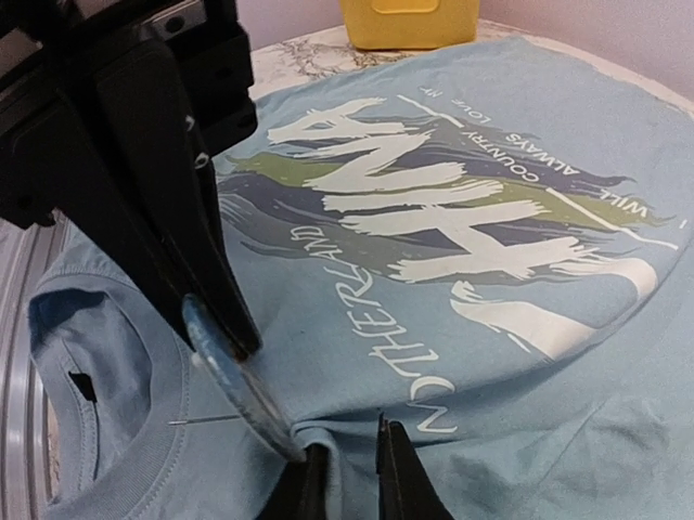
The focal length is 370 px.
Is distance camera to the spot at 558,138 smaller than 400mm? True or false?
true
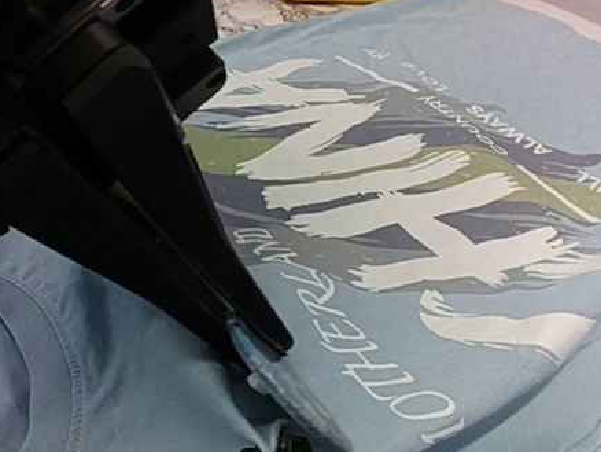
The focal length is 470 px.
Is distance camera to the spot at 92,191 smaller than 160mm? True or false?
true
